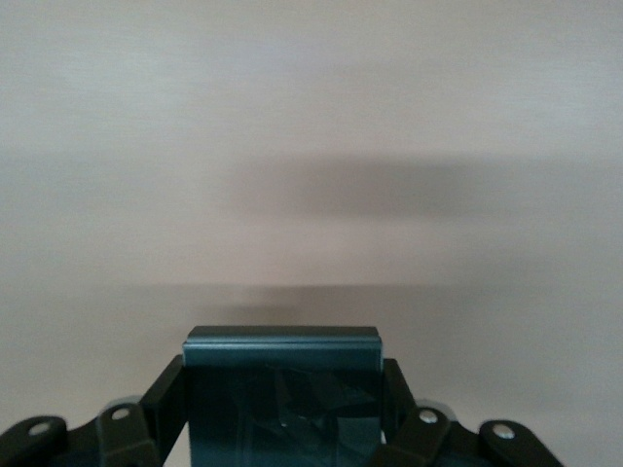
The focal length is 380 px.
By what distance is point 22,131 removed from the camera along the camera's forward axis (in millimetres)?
192

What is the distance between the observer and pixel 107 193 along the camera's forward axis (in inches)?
7.90

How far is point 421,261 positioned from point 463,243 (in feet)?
0.084

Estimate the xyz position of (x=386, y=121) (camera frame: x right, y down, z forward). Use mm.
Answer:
(37, -59, 193)

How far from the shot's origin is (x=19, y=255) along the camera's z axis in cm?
20.9

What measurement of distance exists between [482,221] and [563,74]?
0.272ft

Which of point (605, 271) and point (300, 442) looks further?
point (605, 271)

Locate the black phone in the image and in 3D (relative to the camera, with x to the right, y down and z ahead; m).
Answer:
(282, 413), at (-0.011, 0.066, 0.137)

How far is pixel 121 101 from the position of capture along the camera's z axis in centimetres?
18.9

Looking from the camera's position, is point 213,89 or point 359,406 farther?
point 213,89

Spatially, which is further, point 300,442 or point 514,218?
point 514,218

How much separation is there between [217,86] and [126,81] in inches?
1.80

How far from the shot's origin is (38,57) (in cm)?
18.3

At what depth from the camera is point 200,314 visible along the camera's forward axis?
0.220 metres

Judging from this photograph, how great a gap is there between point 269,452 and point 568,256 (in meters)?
0.191

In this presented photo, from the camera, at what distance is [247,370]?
0.448 ft

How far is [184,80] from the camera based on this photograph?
0.613 ft

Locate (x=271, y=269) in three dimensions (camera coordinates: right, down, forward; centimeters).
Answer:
(-2.4, 1.9, 21.3)
